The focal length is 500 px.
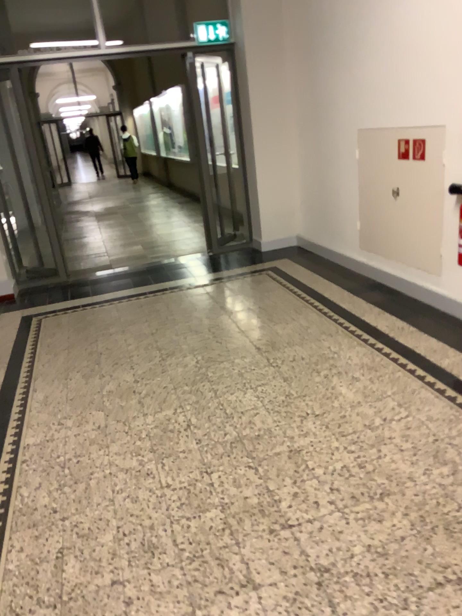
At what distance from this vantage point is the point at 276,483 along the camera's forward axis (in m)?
2.05

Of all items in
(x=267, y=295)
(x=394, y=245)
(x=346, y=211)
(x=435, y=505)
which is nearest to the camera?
(x=435, y=505)

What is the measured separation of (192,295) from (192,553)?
2.87m

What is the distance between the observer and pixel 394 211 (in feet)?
12.6

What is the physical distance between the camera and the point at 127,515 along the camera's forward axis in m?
1.98

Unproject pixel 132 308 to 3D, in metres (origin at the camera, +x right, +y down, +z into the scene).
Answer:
(-0.84, 0.06, 4.32)

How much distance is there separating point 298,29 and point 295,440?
13.6 ft

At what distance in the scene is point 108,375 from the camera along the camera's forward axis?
315cm

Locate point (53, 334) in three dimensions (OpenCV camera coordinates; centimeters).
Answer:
(-138, 26, 393)

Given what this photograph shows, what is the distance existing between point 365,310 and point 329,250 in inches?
56.8

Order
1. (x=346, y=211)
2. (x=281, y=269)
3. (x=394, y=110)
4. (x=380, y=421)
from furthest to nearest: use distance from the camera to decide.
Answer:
(x=281, y=269) → (x=346, y=211) → (x=394, y=110) → (x=380, y=421)

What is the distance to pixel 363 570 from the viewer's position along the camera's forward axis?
1.62 m

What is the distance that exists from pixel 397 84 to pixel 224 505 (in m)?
3.03

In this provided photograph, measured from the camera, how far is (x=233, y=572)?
1662mm

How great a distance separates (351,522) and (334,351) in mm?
1399

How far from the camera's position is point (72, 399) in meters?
2.91

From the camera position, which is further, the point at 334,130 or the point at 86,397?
the point at 334,130

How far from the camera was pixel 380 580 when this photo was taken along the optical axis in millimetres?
1575

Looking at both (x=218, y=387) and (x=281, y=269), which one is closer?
(x=218, y=387)

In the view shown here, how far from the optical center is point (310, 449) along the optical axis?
2223mm

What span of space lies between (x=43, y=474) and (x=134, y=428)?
18.5 inches

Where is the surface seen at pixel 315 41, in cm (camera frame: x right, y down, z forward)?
(77, -236, 456)

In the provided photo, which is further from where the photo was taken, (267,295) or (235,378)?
(267,295)
